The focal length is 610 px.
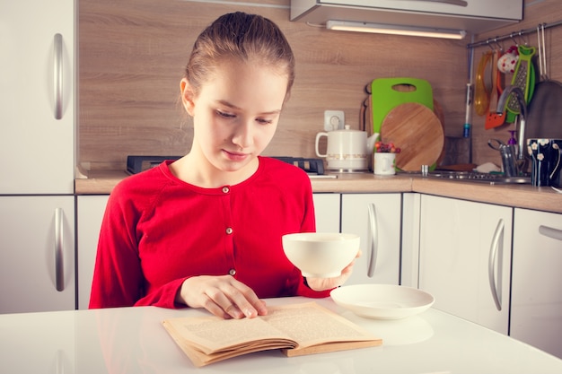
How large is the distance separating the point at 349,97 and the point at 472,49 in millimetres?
678

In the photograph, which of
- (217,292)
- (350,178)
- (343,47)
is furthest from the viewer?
(343,47)

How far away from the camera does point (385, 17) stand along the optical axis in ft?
8.59

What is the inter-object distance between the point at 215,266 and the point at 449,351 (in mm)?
574

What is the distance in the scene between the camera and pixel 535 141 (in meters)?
1.97

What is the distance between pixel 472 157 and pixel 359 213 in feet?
3.10

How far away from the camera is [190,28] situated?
2.61 meters

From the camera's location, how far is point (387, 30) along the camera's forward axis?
2742mm

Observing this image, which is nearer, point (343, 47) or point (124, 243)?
point (124, 243)

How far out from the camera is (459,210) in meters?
2.06

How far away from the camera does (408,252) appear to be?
2.35 metres

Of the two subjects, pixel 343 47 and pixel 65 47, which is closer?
pixel 65 47

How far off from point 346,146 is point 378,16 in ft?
1.86

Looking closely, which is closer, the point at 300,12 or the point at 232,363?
the point at 232,363

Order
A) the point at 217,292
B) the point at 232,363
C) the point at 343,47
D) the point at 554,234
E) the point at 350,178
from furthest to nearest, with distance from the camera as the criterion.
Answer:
the point at 343,47 → the point at 350,178 → the point at 554,234 → the point at 217,292 → the point at 232,363

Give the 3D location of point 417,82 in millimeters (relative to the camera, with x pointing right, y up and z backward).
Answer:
(633, 484, -2852)

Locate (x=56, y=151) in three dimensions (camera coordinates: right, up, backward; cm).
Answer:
(-72, 12, -196)

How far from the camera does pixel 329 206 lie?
7.29ft

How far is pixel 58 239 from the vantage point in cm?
195

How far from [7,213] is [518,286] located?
1572 mm

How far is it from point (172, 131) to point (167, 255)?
152 centimetres

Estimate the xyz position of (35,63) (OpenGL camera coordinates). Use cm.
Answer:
(-77, 39, -193)

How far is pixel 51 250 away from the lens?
6.43 feet
